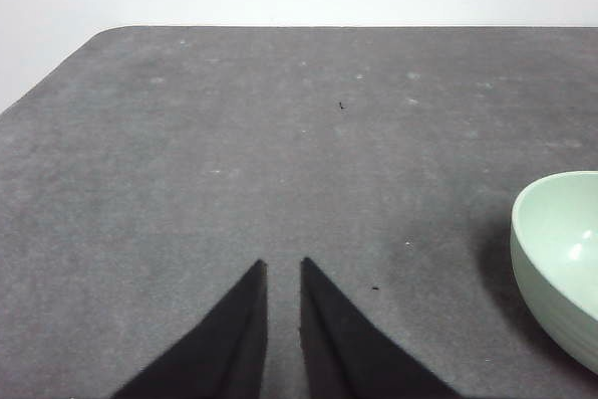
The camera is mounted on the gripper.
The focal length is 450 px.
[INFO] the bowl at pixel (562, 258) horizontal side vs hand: right
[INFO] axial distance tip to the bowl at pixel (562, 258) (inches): 4.9
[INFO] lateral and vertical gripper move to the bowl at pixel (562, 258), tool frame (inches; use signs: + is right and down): [6.3, 2.9]
